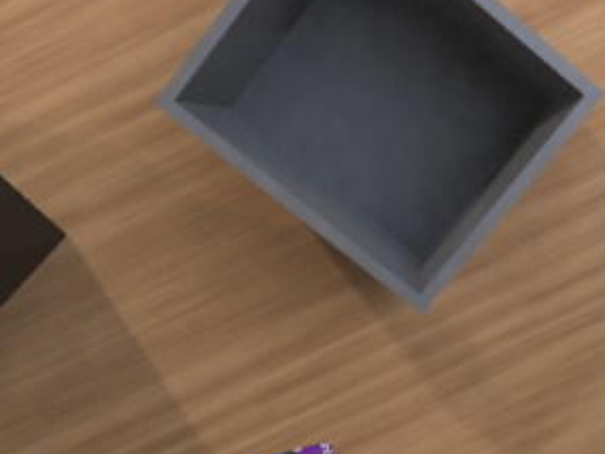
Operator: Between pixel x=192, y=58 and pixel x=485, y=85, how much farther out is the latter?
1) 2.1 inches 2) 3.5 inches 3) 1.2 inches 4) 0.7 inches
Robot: 1
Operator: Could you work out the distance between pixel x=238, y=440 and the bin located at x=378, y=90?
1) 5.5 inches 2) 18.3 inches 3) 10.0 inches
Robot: 1
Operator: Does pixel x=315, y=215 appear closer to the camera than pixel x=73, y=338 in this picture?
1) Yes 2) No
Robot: 1
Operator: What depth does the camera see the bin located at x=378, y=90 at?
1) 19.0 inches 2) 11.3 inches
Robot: 2
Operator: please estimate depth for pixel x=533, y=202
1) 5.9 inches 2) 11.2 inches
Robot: 2
